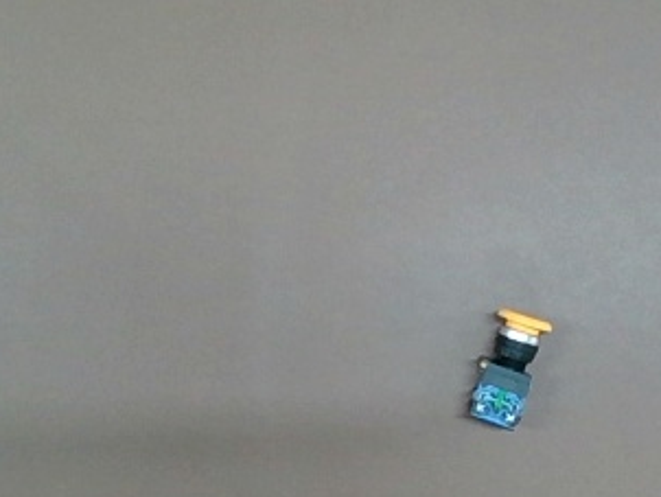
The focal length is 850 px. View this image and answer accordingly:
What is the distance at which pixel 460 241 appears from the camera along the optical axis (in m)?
0.597

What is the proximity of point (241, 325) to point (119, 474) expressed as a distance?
14.0 centimetres

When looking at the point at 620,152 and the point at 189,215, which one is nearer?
the point at 620,152

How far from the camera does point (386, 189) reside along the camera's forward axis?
0.607m

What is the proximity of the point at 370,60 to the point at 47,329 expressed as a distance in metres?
0.300

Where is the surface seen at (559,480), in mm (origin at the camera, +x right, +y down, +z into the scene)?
(162, 164, 574)

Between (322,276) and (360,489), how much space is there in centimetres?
15.4

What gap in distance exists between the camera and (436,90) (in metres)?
0.608

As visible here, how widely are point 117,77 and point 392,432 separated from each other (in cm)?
31.8

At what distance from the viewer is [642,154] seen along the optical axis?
584mm

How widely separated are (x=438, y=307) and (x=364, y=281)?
56 millimetres

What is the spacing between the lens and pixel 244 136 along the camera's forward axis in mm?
624

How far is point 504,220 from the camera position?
0.594m

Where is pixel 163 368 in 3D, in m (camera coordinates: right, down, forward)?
(-0.118, 0.087, 0.619)

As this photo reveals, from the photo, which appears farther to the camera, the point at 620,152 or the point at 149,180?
the point at 149,180

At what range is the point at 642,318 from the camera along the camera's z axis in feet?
1.887

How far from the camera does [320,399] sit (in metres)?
0.602

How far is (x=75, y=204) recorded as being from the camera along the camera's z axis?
63.7 centimetres

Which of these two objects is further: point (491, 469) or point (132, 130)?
point (132, 130)

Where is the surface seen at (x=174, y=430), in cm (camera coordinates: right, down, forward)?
(-11.1, 13.1, 61.5)

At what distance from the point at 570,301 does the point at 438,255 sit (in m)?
0.098
